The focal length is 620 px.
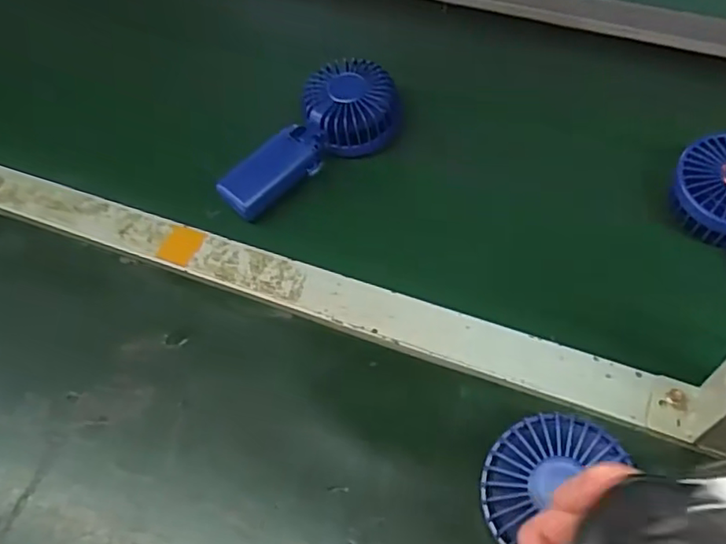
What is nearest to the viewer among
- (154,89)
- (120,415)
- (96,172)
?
(120,415)

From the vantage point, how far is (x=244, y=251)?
0.504m

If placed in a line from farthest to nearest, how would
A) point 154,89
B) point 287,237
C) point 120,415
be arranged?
point 154,89 > point 287,237 > point 120,415

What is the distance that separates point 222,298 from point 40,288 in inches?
5.83

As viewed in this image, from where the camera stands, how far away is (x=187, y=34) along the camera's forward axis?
48.64 inches

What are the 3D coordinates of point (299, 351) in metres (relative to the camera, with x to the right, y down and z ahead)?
(-0.046, 0.058, 0.451)

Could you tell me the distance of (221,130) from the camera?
128.5 centimetres

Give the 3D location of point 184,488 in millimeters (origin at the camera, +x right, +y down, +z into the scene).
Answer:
(-118, 143, 416)

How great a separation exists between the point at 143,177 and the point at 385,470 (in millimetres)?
921

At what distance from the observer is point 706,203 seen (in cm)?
45.2

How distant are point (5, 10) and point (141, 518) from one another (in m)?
0.877

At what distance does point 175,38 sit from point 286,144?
0.815 meters

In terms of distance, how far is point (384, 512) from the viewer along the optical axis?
1.283ft

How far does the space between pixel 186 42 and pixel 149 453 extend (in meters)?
1.016

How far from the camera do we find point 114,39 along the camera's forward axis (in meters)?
1.118

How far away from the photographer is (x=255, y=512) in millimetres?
405

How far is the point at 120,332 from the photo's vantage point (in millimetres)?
480

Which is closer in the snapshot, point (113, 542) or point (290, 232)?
point (113, 542)

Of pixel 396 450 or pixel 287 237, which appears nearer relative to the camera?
pixel 396 450

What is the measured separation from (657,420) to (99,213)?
46.1 cm

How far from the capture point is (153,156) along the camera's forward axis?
3.872ft

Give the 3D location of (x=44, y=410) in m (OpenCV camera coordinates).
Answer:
(-0.222, 0.097, 0.446)

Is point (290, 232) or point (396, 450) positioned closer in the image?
point (396, 450)
